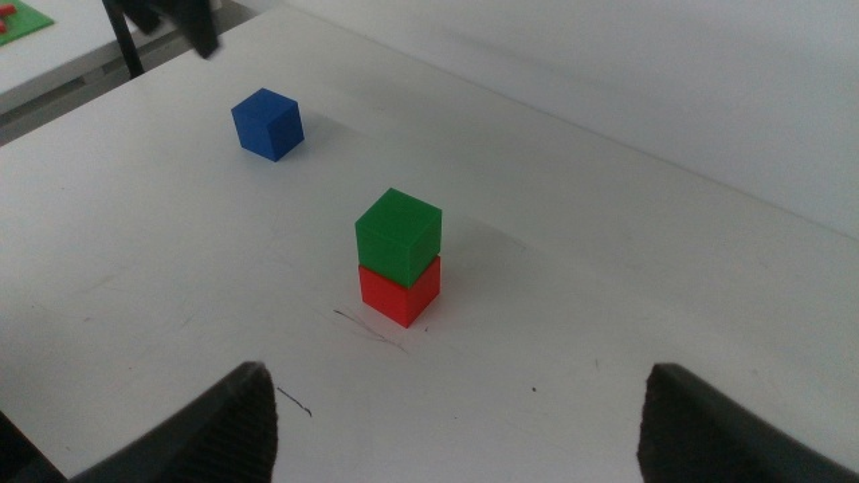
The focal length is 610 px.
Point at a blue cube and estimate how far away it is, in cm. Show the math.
Location: (266, 124)
Edge pixels: (249, 96), (287, 151)
Size in the image = √((287 - 249)² + (151 - 96)²) = 67 px
Physical size ≈ 7.0 cm
Distance from the camera = focal length · physical size / size in the image = 610 · 7.0 / 67 = 63.7 cm
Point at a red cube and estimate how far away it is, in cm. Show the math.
Location: (400, 297)
Edge pixels: (363, 299), (439, 290)
Size in the image = √((439 - 363)² + (299 - 290)²) = 77 px
Physical size ≈ 6.8 cm
Distance from the camera = focal length · physical size / size in the image = 610 · 6.8 / 77 = 53.9 cm
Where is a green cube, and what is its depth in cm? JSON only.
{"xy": [397, 230], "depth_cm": 46.4}
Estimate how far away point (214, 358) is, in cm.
50.5
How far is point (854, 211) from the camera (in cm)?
59.4
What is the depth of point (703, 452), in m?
0.096
